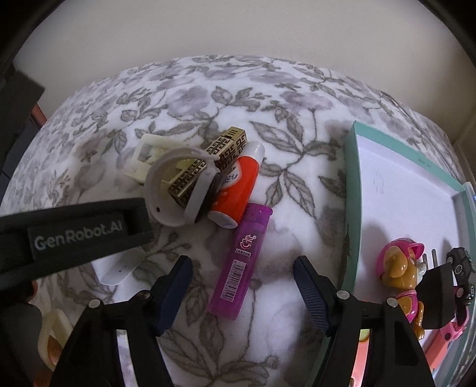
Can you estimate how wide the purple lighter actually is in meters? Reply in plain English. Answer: The width of the purple lighter is 0.017m.
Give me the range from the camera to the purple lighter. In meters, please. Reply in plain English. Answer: The camera's distance to the purple lighter comes out to 0.107m.
